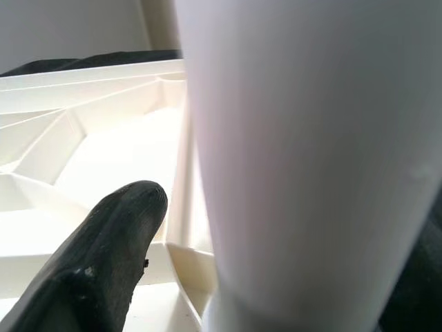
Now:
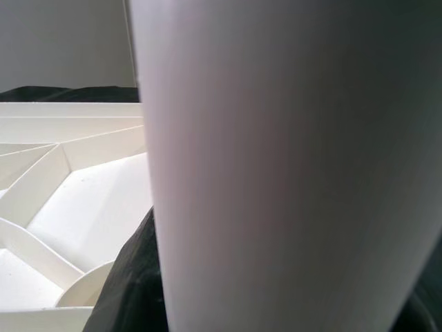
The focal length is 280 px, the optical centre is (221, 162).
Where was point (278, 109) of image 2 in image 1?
out of view
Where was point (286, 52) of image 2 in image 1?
out of view
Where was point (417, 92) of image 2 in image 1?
out of view
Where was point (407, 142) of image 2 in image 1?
out of view
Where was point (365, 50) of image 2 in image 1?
out of view
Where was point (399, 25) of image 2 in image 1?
out of view
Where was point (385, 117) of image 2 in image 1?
out of view
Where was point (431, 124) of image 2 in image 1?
out of view
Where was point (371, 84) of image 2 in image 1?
out of view
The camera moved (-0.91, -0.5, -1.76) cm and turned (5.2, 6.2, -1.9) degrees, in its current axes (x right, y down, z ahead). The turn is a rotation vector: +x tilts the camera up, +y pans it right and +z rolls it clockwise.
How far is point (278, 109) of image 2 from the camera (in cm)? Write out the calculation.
Same point in image 1: out of view, so can't triangulate
Estimated depth ≈ 4.5 cm
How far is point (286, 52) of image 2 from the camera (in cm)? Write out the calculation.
Same point in image 1: out of view, so can't triangulate
Estimated depth ≈ 4.2 cm
